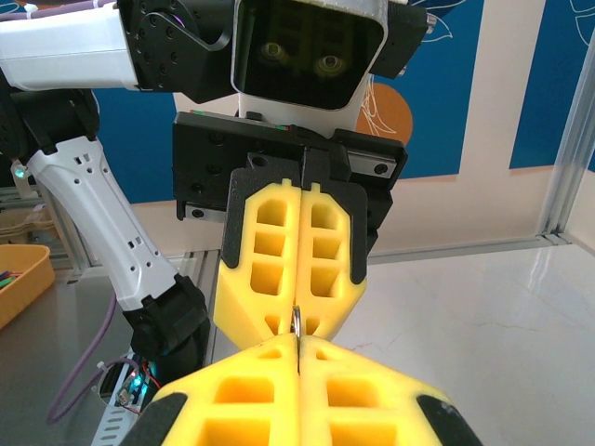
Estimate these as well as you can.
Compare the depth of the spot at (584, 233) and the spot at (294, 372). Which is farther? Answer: Of the pair the spot at (584, 233) and the spot at (294, 372), the one farther out is the spot at (584, 233).
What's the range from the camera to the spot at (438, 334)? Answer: From the viewpoint of this photo, the spot at (438, 334) is 54.2 centimetres away.
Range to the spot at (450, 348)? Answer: From the lens, the spot at (450, 348) is about 51.7 centimetres away.
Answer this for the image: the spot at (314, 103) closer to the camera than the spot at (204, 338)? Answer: yes
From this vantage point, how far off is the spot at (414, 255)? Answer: The distance from the camera to the spot at (414, 255) is 74.1 centimetres.
